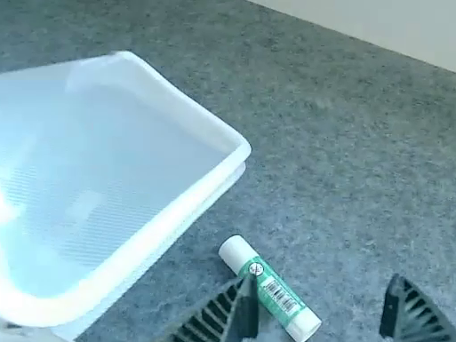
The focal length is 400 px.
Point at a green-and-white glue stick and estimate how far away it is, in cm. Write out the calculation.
Location: (270, 296)
Opposite edges: (224, 243), (312, 334)
Size in the image = sqrt((312 - 224)^2 + (334 - 243)^2) = 127 px
Physical size ≈ 8.3 cm
Depth = focal length * physical size / size in the image = 400 * 8.3 / 127 = 26.1 cm
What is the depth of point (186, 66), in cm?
40.1
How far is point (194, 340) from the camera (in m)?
0.097
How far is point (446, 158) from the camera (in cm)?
35.8
